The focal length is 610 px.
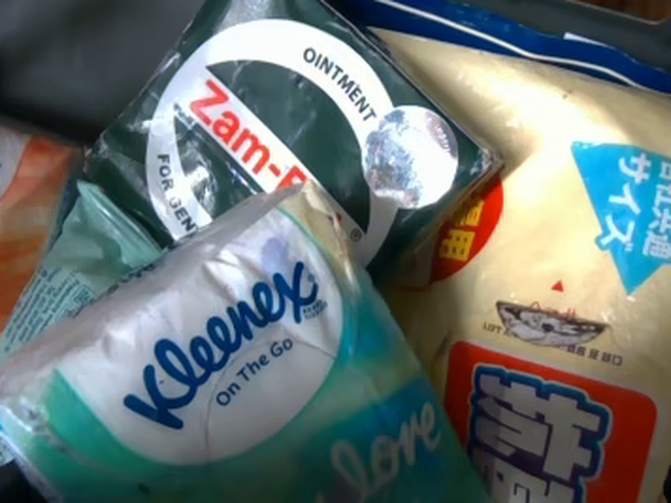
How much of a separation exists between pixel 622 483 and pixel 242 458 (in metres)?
0.069

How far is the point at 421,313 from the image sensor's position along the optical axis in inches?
4.74

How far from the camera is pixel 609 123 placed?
4.48 inches

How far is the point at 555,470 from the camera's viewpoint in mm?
107

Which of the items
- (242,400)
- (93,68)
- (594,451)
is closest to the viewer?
(242,400)

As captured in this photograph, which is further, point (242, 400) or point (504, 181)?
point (504, 181)

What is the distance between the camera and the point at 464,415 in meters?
0.114

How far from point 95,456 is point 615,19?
124mm

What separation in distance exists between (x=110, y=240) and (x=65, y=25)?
0.061 m

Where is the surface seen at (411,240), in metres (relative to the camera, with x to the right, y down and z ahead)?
(0.014, -0.002, 0.113)

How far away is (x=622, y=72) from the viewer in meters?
0.130

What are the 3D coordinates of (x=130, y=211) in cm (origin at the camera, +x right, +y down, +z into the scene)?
(-4.1, -0.8, 12.5)

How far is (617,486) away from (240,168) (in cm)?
8.8

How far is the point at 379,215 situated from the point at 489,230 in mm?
22

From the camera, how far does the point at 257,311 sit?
0.078 meters

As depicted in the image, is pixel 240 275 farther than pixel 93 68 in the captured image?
No

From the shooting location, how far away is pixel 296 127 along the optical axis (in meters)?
0.112

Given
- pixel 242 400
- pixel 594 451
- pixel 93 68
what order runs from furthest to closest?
pixel 93 68, pixel 594 451, pixel 242 400

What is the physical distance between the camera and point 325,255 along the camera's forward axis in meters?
0.083

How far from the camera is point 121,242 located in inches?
4.98

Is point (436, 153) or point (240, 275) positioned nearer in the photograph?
point (240, 275)

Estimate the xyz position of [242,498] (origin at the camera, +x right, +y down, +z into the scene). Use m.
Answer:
(-0.012, 0.031, 0.078)

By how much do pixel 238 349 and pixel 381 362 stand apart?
0.069ft
